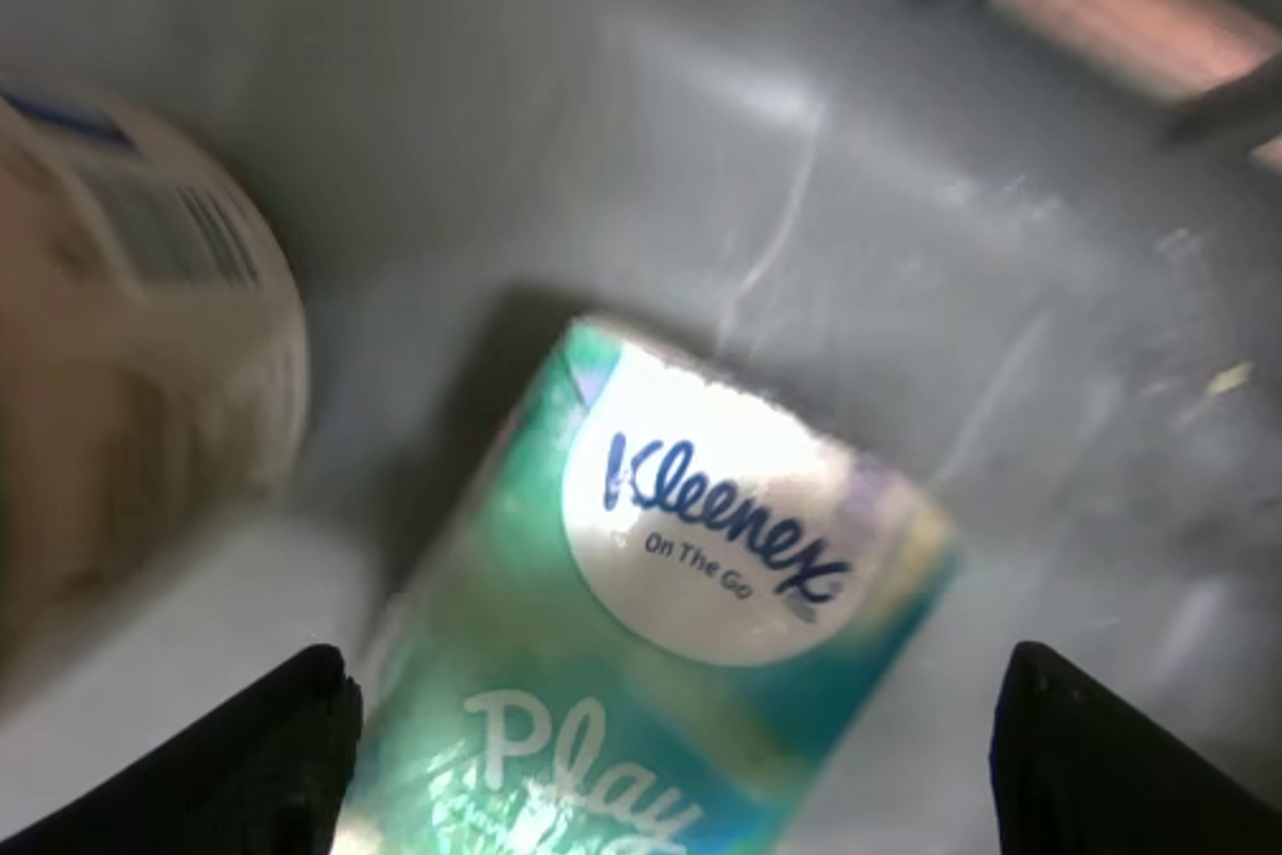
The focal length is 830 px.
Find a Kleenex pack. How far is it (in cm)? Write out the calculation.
Pixel: (667, 604)
Endpoints: (436, 560), (813, 776)
Size in the image = √((813 - 436)² + (776 - 560)²) = 434 px
Physical size ≈ 4.8 cm
Depth = focal length × physical size / size in the image = 830 × 4.8 / 434 = 9.2 cm
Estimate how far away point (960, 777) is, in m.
0.124
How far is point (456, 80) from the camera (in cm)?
10.6
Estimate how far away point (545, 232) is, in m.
0.110
